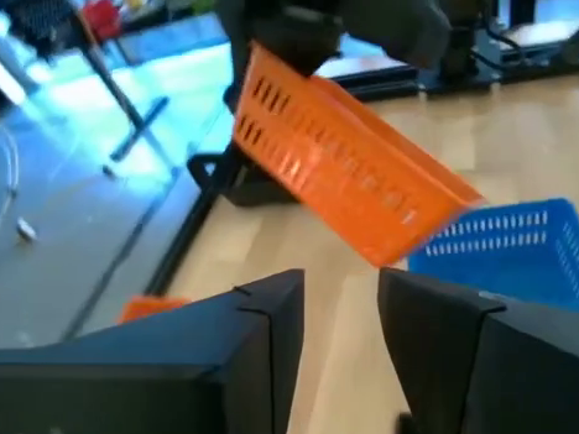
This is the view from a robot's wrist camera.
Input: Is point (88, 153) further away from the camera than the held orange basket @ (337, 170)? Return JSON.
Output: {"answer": true}
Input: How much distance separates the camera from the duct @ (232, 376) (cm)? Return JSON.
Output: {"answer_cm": null}
